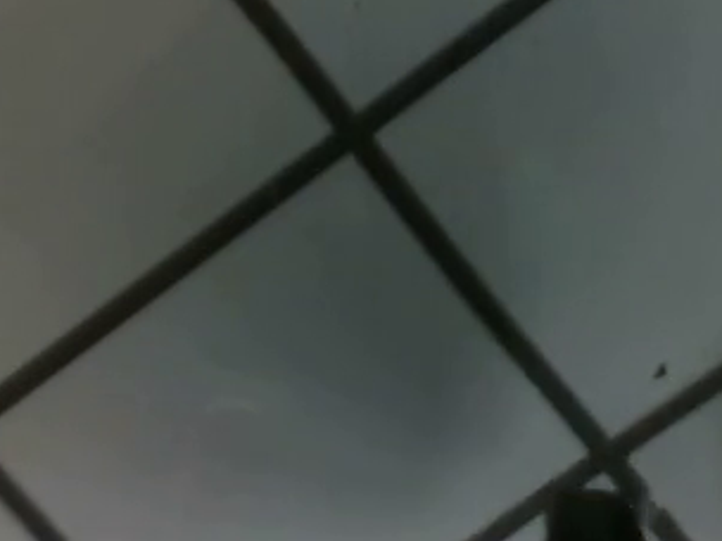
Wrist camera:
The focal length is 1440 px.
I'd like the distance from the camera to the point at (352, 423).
About 17 centimeters.
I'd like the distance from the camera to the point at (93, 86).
About 17 centimeters.
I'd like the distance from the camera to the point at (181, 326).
About 17 centimeters.
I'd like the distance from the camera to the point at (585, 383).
About 17 centimeters.
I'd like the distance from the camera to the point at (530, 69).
About 16 centimeters.
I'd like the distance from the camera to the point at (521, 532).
About 18 centimeters.
